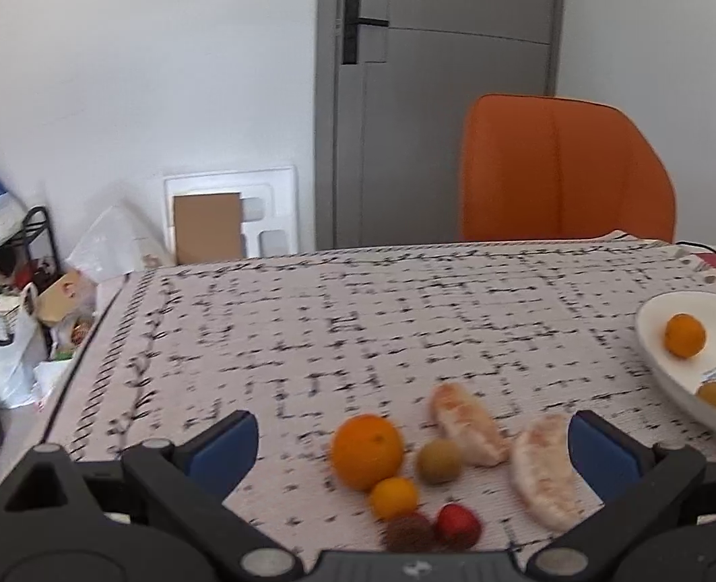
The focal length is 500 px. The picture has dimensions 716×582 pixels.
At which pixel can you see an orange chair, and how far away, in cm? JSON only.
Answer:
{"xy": [563, 171], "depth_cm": 85.8}

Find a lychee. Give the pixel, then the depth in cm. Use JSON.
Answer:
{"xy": [408, 531], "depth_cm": 21.8}

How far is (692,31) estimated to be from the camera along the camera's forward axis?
0.955 metres

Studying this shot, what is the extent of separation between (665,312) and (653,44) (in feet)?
3.894

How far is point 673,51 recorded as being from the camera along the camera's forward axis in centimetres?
104.3

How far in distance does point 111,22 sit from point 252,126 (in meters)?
0.641

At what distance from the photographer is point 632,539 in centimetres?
5.8

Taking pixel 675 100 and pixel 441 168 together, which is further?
pixel 441 168

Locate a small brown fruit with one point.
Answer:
[712, 395]

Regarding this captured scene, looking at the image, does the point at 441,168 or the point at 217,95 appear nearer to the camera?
the point at 217,95

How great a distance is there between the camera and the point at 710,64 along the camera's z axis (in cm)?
92.5

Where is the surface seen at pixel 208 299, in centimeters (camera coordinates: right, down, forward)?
(-14.1, 0.8, 45.7)

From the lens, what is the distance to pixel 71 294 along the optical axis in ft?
4.991

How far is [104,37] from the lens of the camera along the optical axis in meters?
1.376

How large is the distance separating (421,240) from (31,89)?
1.575m

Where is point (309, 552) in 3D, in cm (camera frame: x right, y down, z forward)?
(-2.7, 13.0, 22.8)

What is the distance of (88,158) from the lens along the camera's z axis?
1.549 metres

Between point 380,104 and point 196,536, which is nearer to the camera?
point 196,536

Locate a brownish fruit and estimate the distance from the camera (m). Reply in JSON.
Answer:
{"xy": [440, 462], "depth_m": 0.262}

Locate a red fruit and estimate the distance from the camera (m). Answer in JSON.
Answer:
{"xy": [459, 525], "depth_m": 0.220}

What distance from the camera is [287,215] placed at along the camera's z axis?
1.737 m

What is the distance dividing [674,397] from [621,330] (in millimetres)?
123
